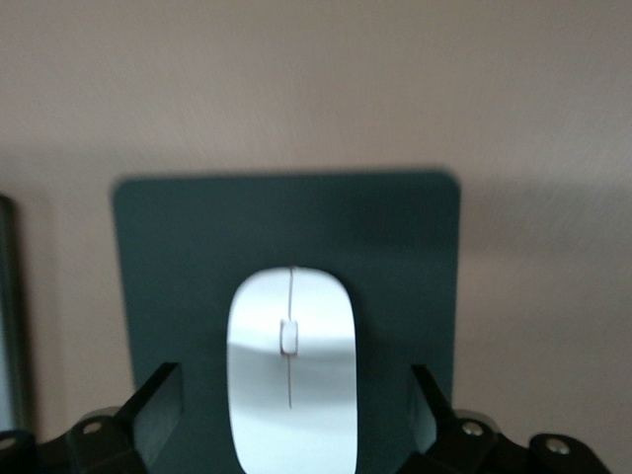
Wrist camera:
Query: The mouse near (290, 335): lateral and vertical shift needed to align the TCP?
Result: 0.1 inches to the left, then 0.9 inches up
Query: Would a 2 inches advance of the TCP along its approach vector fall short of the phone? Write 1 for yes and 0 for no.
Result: 0
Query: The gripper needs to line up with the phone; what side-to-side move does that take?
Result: 5.9 inches to the left
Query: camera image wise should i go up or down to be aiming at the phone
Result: Down
